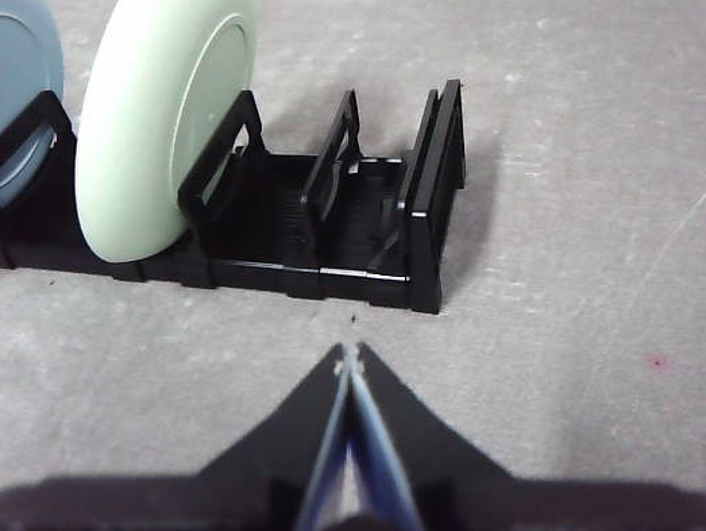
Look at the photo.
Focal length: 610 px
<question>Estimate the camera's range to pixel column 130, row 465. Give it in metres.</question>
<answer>Around 0.319 meters.</answer>
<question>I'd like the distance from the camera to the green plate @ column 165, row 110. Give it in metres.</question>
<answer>It's 0.288 meters away.</answer>
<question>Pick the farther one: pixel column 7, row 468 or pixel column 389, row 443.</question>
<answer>Pixel column 7, row 468 is further.</answer>
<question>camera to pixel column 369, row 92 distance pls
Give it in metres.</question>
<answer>Its depth is about 0.509 meters.</answer>
